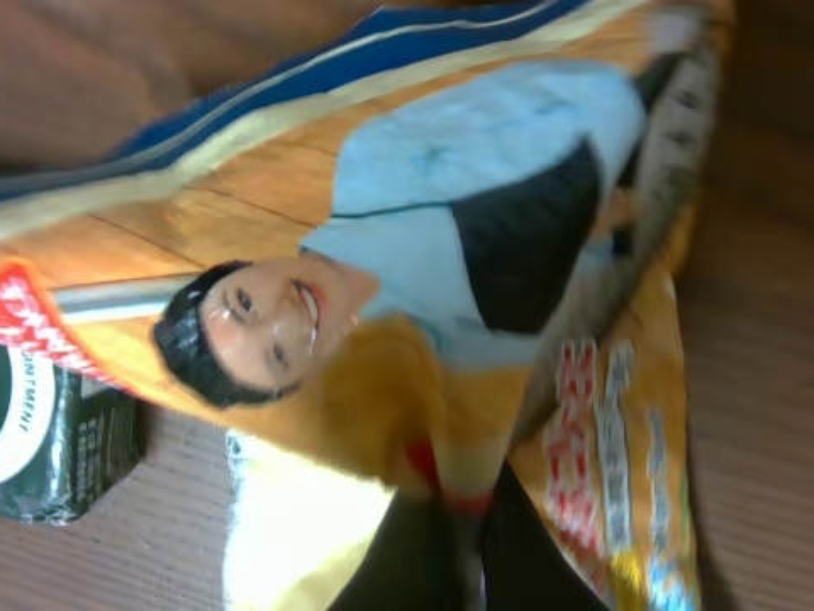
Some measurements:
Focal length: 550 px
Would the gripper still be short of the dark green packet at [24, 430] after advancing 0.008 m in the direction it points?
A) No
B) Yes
B
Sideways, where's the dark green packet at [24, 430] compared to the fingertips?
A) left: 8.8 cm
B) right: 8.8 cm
A
